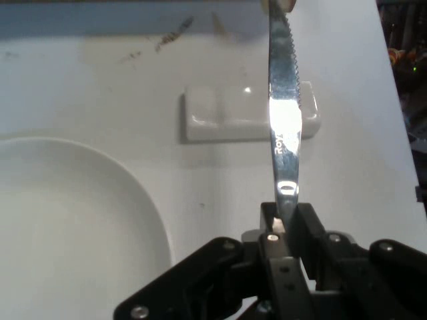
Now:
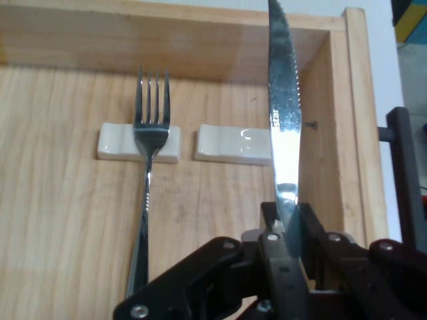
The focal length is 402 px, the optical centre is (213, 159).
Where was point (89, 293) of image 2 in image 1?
out of view
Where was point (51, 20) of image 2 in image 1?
out of view
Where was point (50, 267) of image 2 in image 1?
out of view
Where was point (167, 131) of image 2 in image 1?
out of view
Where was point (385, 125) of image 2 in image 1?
out of view
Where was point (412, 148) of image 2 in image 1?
out of view
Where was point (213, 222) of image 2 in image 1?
out of view
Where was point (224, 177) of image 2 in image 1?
out of view
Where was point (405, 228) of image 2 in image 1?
out of view
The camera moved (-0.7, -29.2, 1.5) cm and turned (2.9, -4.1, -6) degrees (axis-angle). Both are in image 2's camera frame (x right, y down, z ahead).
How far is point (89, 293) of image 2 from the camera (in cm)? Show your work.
Match in image 1: out of view, so can't triangulate
Depth by eye: about 33.5 cm
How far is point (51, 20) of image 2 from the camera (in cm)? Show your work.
Match in image 1: out of view, so can't triangulate
Depth by eye: about 35.6 cm
